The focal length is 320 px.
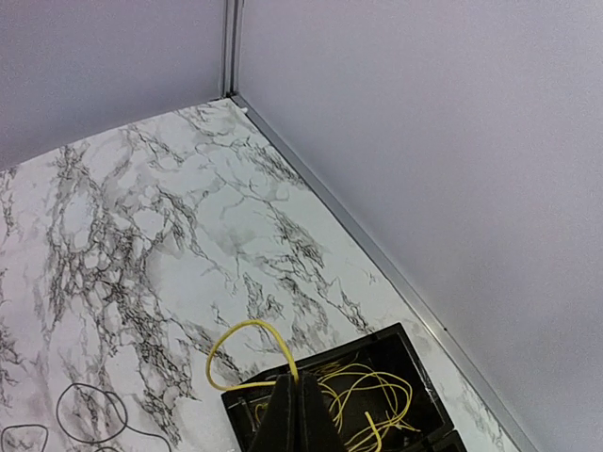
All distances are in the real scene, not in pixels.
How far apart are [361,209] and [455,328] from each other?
21.7 centimetres

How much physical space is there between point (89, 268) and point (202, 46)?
19.55 inches

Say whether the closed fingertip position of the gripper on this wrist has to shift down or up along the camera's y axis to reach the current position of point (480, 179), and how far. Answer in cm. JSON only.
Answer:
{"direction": "up", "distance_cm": 9.6}

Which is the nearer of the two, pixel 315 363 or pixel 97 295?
pixel 315 363

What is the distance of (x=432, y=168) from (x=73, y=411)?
47.7 centimetres

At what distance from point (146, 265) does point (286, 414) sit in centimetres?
36.1

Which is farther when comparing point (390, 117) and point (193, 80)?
point (193, 80)

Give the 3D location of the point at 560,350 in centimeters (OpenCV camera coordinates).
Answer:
(28.1, 13.4, 24.4)

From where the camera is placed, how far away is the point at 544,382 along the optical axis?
0.266 metres

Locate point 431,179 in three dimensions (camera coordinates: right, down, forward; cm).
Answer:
(15.5, -5.0, 34.4)

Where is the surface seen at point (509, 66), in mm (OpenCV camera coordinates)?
(189, -138, 219)

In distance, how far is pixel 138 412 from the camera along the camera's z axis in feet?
0.881

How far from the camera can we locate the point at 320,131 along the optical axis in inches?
19.31

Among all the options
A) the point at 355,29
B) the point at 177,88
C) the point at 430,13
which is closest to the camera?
the point at 430,13

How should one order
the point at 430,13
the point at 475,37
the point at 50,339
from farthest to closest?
the point at 50,339, the point at 430,13, the point at 475,37

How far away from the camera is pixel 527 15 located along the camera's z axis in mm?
183

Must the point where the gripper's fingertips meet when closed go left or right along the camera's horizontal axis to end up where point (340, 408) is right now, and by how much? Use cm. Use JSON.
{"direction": "right", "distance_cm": 4.8}

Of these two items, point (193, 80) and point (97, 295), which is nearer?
point (97, 295)

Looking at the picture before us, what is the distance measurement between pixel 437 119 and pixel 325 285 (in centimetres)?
23.8

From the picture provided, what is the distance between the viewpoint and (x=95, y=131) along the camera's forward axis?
58.5 cm

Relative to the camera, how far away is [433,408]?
9.63 inches

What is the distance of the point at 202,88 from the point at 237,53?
11.5 cm

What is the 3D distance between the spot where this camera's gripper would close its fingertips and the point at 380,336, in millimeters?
211

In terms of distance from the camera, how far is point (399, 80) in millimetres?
332

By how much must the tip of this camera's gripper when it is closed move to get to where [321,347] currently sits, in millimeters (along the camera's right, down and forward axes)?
(31, 88, 255)

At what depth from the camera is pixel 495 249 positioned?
0.297 metres

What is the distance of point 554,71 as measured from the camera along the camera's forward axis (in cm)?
18.5
